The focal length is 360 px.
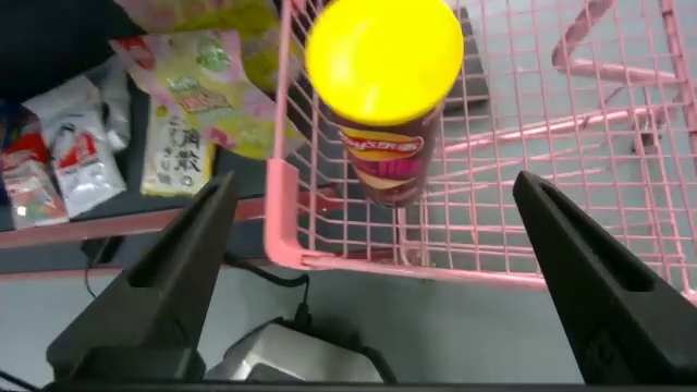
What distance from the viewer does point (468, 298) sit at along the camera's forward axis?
87.9cm

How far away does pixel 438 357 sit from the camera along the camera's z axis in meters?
0.88

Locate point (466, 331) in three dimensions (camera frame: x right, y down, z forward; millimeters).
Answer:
(295, 331, 870)

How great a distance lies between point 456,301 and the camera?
0.89 meters

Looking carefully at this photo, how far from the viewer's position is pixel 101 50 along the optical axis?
631 millimetres

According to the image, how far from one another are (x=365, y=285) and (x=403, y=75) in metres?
0.86

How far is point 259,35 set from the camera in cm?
45.1

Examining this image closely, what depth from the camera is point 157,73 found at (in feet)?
1.34

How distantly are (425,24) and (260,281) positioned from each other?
3.216 ft

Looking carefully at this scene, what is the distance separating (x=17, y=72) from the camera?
684 mm

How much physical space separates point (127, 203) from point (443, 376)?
79.6 centimetres

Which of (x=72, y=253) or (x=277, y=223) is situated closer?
(x=277, y=223)

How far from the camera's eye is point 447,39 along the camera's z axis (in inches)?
5.85

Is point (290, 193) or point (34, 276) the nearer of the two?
point (290, 193)

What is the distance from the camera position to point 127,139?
2.034 feet

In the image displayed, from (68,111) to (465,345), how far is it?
965mm

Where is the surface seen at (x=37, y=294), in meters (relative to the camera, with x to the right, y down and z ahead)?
(-1.102, 0.352, 1.274)

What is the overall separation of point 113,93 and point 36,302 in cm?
108.9

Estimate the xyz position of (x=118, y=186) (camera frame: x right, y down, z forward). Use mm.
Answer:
(-387, -16, 605)

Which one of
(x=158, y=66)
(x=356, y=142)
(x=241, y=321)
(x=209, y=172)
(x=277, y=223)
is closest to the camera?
(x=356, y=142)

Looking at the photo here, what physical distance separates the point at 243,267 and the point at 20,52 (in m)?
0.66

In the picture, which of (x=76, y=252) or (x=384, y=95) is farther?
(x=76, y=252)

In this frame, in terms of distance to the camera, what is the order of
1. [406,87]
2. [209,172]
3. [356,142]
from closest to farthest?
[406,87]
[356,142]
[209,172]
